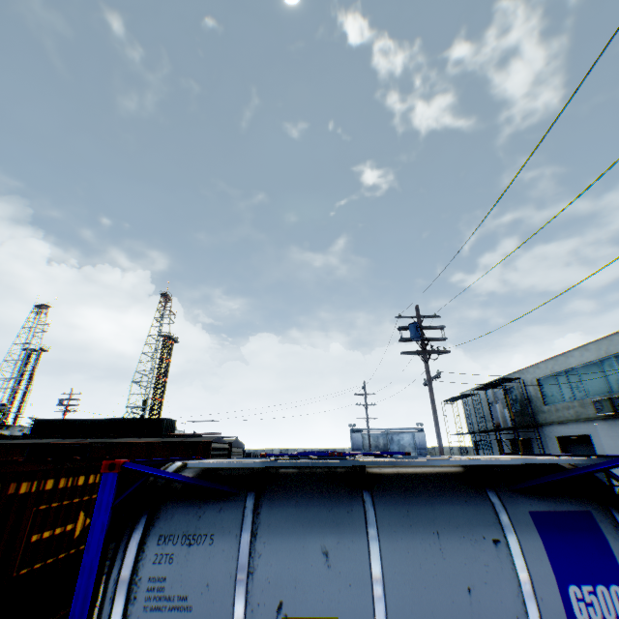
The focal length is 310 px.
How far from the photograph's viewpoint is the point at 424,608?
333cm

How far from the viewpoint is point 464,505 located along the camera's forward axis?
12.8ft

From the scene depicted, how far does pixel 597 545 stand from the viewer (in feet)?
11.8

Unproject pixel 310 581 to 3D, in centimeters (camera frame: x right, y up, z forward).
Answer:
(2, -304, 345)

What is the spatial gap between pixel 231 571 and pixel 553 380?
31.3 meters

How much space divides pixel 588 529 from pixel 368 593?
2.75m

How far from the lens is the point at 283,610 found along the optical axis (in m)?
3.35

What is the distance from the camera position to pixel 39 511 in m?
5.69

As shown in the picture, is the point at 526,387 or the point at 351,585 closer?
the point at 351,585

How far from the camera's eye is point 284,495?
4066 millimetres

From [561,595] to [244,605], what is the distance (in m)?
3.45

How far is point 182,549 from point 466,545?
3.33 metres

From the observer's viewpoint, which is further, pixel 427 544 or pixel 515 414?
pixel 515 414

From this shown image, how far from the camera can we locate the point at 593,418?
72.8ft

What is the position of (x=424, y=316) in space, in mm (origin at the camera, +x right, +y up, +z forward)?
(5971, -378, 16125)

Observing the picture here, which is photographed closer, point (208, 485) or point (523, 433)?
point (208, 485)

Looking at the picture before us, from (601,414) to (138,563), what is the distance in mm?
28364

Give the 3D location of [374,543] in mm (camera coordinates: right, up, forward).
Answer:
(768, -2749, 3643)

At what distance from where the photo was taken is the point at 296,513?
3.88 meters

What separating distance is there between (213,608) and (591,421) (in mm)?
29288

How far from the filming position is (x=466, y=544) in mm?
3623
